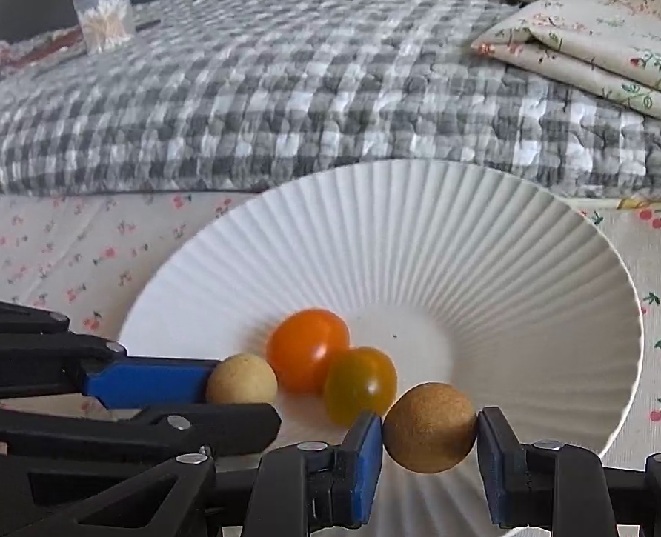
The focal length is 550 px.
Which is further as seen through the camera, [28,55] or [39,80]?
[28,55]

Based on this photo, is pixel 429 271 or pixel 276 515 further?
pixel 429 271

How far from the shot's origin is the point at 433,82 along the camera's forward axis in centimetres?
34.5

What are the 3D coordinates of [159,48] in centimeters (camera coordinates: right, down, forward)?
(-17.6, -21.5, 50.0)

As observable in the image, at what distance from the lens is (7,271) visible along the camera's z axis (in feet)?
1.297

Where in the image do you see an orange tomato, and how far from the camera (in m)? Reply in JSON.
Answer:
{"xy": [310, 340], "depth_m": 0.226}

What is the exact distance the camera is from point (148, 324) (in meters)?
0.243

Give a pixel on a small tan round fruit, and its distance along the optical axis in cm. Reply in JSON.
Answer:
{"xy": [242, 378], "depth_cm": 19.2}

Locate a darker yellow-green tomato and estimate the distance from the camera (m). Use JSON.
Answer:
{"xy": [361, 381], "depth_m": 0.206}

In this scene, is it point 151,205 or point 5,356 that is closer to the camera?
point 5,356

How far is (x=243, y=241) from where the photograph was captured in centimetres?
28.3

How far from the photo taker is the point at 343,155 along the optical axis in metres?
0.342

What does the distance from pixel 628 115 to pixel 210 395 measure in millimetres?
279

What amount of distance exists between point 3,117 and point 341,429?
0.539 metres

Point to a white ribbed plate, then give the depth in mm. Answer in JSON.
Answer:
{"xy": [505, 250], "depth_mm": 243}

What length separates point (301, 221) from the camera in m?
0.288

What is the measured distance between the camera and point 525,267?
0.232 m

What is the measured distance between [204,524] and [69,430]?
64 millimetres

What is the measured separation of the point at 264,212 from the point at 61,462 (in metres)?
0.194

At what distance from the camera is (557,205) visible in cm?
23.6

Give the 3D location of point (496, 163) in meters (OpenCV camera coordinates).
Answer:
(0.093, -0.061, 0.301)
